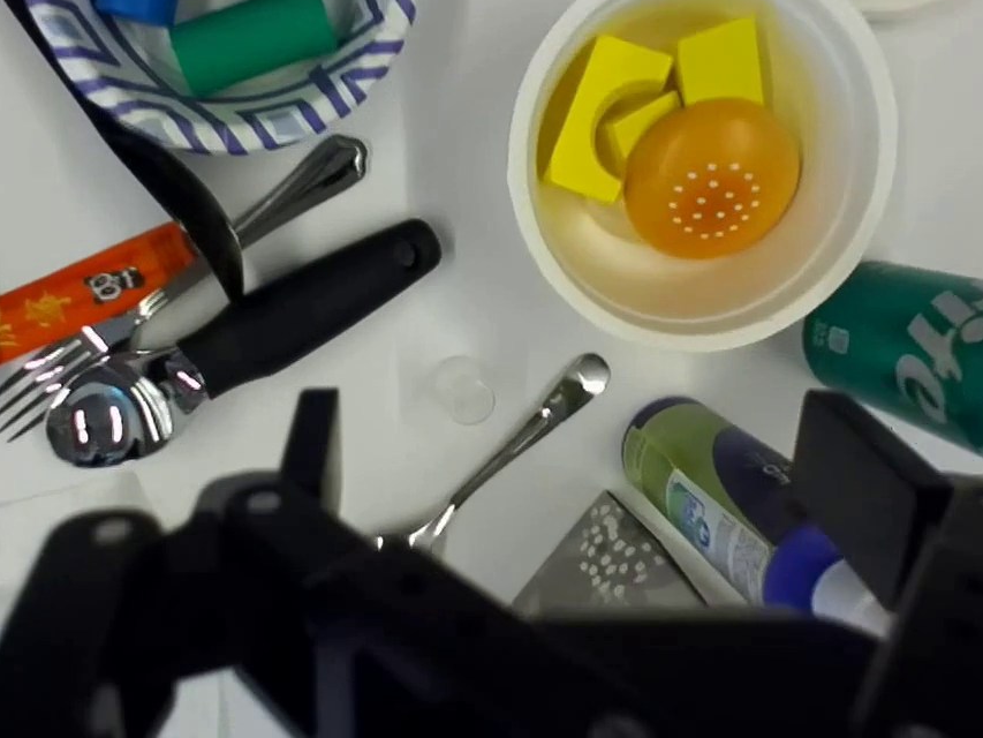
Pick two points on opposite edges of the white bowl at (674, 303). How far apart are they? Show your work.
Actual span ≈ 15.4 cm
Edges: (520, 92), (887, 200)
Span in the image = √((887 - 520)² + (200 - 92)²) = 383 px
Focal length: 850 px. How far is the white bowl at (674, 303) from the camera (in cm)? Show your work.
Depth = focal length × actual span / span in the image = 850 × 15.4 / 383 = 34.2 cm
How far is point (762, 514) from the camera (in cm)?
29.1
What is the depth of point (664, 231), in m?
0.358
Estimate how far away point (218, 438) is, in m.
0.384
